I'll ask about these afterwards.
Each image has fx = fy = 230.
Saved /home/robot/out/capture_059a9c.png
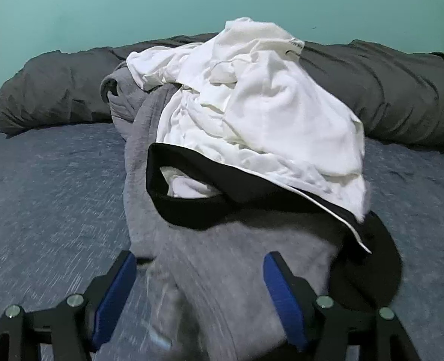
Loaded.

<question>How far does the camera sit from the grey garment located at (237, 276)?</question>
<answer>177 mm</answer>
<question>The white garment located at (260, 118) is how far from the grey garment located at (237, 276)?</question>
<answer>167 mm</answer>
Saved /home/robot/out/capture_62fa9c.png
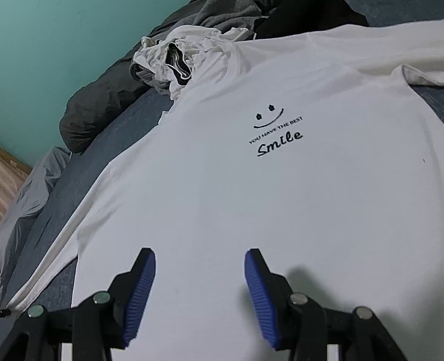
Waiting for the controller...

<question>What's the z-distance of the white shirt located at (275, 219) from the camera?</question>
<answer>174 mm</answer>
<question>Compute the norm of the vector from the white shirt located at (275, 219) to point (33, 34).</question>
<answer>1538 mm</answer>
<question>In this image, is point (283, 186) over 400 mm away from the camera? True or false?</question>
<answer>false</answer>
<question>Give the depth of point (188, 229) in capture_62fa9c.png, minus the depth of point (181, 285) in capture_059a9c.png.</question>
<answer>55 mm</answer>
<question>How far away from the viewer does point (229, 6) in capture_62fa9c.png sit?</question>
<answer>464 mm</answer>
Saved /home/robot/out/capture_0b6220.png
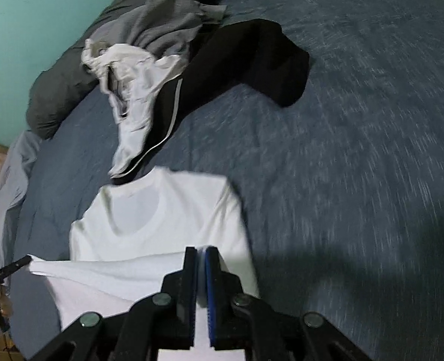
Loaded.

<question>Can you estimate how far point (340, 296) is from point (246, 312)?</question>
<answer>167 mm</answer>
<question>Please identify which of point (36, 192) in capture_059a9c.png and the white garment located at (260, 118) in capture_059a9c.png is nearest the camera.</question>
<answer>the white garment located at (260, 118) in capture_059a9c.png</answer>
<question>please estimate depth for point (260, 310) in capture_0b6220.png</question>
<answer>66 mm</answer>
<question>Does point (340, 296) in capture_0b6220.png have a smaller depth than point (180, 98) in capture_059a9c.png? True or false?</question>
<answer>true</answer>
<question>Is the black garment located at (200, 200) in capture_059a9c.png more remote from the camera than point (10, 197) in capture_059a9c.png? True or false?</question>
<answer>false</answer>
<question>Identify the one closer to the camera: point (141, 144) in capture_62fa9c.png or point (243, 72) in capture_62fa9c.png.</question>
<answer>point (243, 72) in capture_62fa9c.png</answer>
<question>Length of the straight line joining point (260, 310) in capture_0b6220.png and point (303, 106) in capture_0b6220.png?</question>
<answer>269 mm</answer>
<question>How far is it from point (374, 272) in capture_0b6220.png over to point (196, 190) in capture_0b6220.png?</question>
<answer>239 mm</answer>
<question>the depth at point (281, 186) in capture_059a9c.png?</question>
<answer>187 mm</answer>
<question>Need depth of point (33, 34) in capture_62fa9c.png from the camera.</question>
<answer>785 mm</answer>
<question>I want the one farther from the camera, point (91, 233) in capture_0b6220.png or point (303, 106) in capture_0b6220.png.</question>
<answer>point (91, 233) in capture_0b6220.png</answer>
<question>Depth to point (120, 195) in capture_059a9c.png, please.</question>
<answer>327 mm</answer>
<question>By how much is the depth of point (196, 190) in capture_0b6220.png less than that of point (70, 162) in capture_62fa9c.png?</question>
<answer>780 mm</answer>
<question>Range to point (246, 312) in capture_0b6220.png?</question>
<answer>66 mm</answer>
